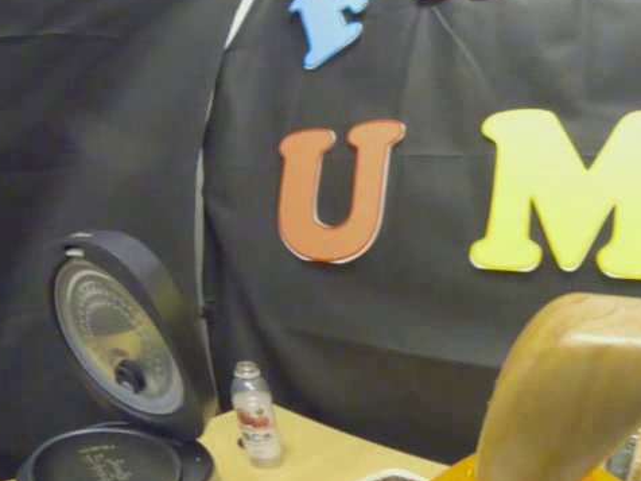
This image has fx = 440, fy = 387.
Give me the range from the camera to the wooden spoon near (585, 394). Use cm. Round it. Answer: 6 cm.
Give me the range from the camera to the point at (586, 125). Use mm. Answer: The depth is 597 mm.
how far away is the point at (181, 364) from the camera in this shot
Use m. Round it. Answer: The camera is 0.40 m from the point at (181, 364).
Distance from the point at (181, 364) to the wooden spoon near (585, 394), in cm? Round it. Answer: About 40 cm.
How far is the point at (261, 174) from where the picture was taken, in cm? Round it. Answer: The depth is 107 cm.
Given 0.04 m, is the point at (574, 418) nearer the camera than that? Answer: no
